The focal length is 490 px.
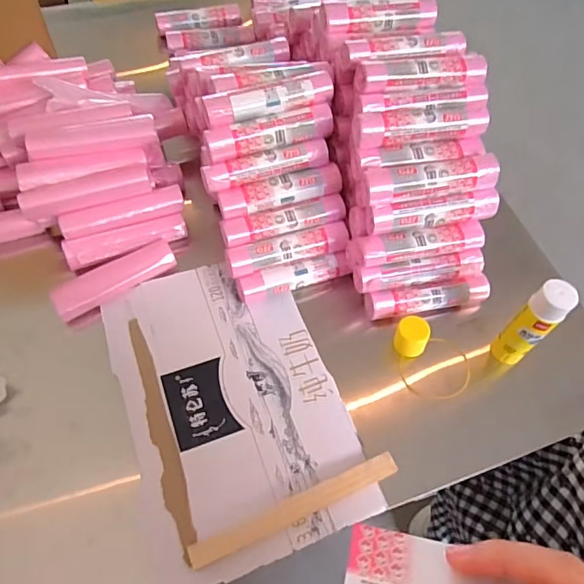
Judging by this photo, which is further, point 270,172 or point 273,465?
point 270,172

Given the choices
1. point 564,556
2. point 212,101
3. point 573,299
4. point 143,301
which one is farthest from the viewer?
point 143,301

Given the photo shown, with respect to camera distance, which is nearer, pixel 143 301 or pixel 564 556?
pixel 564 556

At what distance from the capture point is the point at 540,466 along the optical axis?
0.465 metres

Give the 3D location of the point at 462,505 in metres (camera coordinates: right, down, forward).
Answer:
(0.189, 0.236, 0.536)

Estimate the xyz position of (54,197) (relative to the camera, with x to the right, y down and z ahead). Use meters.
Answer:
(-0.229, -0.091, 0.468)

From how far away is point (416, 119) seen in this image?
1.395ft

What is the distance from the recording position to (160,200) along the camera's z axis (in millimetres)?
498

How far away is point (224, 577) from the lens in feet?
1.172

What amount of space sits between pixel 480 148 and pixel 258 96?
0.685ft

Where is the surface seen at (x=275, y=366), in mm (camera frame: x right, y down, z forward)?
(-15, 69, 451)

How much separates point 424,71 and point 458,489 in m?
0.444

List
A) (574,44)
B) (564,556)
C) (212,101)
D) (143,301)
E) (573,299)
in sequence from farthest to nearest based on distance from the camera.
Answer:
(574,44), (143,301), (212,101), (573,299), (564,556)

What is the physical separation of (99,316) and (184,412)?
13.1cm

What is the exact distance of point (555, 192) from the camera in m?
1.248

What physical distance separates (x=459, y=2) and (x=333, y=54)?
1685 mm

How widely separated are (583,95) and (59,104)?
140.1cm

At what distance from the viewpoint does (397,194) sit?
422 millimetres

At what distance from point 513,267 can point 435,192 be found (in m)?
0.168

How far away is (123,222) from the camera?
49.0 centimetres

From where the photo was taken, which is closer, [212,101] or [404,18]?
[212,101]

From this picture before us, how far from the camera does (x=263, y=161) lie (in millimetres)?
453

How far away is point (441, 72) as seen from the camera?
440mm
